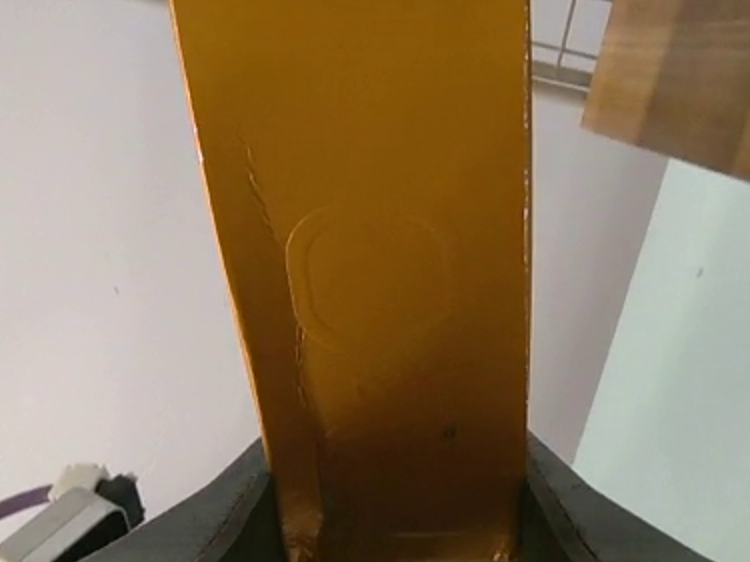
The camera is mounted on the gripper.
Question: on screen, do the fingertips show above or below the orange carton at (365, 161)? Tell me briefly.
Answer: In the camera image, the fingertips are below the orange carton at (365, 161).

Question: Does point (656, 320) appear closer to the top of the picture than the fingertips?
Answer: Yes.

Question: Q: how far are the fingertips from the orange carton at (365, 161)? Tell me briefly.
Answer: It's 7.0 cm.

